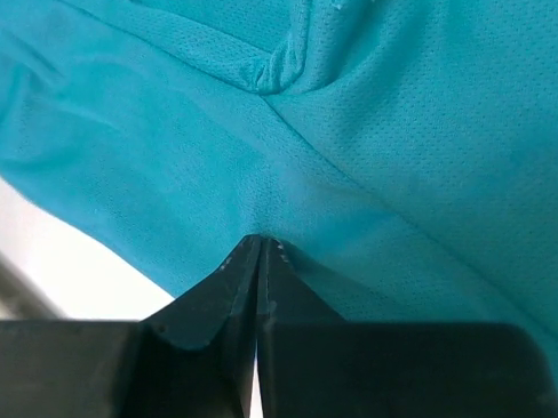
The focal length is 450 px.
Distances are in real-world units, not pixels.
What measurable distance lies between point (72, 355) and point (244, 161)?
0.116 m

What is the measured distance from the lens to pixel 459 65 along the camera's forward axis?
0.104m

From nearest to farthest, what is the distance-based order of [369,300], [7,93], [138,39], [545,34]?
[545,34]
[369,300]
[138,39]
[7,93]

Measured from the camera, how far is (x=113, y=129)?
18.1 cm

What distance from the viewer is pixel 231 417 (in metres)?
0.089

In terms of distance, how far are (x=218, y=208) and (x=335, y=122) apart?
58 millimetres

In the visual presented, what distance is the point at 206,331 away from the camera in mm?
74

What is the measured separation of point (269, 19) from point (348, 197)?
0.187 feet

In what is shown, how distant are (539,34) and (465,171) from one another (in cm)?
3.3

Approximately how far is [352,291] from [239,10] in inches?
3.63

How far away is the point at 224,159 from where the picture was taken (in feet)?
0.496

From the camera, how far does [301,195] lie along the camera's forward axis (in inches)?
5.26

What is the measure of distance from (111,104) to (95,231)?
0.192 ft

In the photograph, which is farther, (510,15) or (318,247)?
(318,247)

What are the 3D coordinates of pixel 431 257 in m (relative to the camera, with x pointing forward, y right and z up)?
(0.119, 0.041, -0.013)

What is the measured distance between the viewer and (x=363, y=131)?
0.384ft

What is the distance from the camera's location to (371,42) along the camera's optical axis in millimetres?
112

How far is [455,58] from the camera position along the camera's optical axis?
0.341 ft

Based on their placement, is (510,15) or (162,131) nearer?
(510,15)

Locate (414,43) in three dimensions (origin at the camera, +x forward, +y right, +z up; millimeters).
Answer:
(107, 33, 40)

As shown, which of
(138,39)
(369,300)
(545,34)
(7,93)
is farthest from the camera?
(7,93)

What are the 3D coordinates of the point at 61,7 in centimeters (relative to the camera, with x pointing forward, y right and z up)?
(18.2, -9.0, 8.3)
